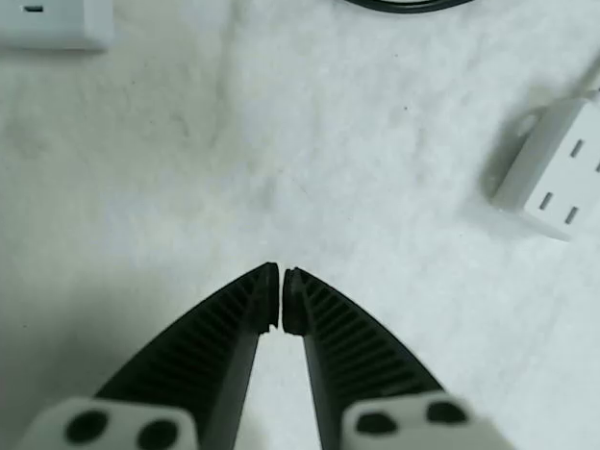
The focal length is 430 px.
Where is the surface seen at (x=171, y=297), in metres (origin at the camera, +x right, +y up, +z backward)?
(-0.054, -0.030, -0.183)

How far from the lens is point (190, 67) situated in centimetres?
17.0

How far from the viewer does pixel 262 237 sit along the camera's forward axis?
0.181 metres

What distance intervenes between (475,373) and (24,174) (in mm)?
207

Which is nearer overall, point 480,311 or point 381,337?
point 381,337

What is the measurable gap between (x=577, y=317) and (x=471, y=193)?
0.075 m

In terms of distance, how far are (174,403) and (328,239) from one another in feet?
0.363

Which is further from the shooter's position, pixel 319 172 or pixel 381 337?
pixel 319 172

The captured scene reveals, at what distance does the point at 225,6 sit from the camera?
0.549 ft

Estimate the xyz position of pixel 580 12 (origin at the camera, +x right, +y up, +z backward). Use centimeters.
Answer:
(11.3, 8.6, -17.2)

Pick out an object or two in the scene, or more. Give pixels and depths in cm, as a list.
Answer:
- white outlet (49, 21): 15.6 cm
- multi-socket outlet (559, 169): 16.0 cm

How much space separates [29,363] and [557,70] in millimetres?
250

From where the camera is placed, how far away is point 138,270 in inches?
7.12

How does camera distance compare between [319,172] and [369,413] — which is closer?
[369,413]

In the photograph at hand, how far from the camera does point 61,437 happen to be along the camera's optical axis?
0.068 meters

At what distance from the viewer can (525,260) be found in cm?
18.7

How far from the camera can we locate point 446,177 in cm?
18.0

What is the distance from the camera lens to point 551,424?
198mm
